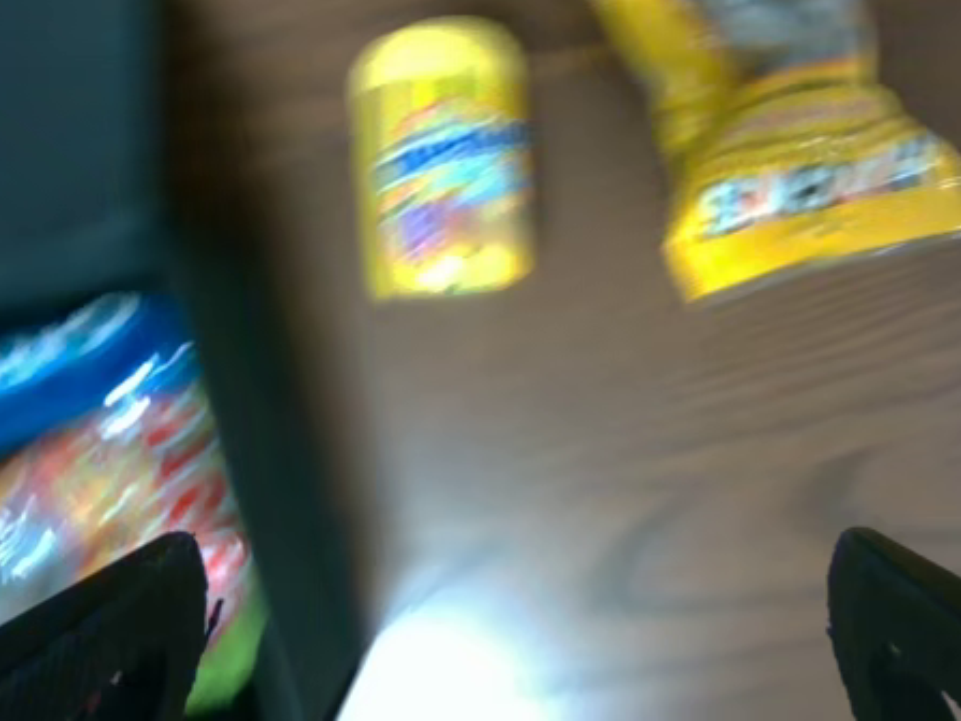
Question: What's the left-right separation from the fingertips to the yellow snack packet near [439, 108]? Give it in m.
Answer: 0.024 m left

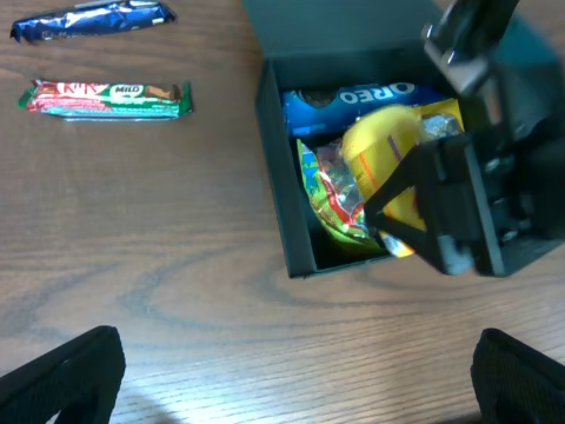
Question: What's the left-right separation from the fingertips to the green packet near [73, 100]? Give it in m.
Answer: 0.190 m left

